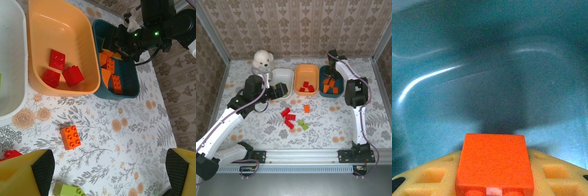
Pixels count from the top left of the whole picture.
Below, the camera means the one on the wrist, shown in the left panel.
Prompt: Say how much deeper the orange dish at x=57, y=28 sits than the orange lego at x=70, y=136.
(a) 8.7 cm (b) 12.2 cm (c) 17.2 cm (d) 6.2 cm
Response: (a) 8.7 cm

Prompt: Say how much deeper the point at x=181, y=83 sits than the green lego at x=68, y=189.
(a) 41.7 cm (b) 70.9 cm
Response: (a) 41.7 cm

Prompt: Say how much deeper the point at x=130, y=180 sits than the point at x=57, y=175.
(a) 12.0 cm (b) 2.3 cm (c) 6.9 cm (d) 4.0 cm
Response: (a) 12.0 cm

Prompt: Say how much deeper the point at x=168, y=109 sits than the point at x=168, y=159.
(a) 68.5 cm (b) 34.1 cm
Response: (a) 68.5 cm

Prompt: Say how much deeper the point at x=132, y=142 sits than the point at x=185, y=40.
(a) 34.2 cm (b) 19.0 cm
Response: (b) 19.0 cm

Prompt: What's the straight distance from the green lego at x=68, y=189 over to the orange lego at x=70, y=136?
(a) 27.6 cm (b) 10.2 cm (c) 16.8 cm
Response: (b) 10.2 cm

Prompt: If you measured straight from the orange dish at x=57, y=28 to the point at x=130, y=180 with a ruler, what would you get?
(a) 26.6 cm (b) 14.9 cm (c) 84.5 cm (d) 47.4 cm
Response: (d) 47.4 cm

